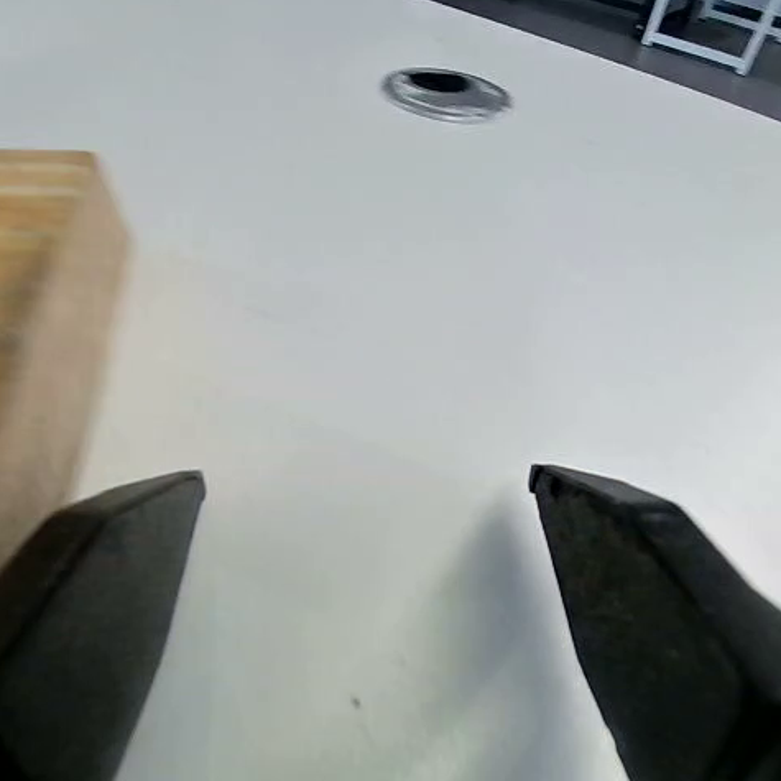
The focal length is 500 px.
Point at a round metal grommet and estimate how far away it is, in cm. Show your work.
Pixel: (439, 94)
Opposite edges: (384, 81), (506, 108)
Size in the image = sqrt((506 - 384)**2 + (108 - 81)**2) = 125 px
True size ~ 6.2 cm
Distance from the camera = focal length * true size / size in the image = 500 * 6.2 / 125 = 24.8 cm
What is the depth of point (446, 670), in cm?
9.3
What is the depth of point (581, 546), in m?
0.08
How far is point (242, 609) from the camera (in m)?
0.10
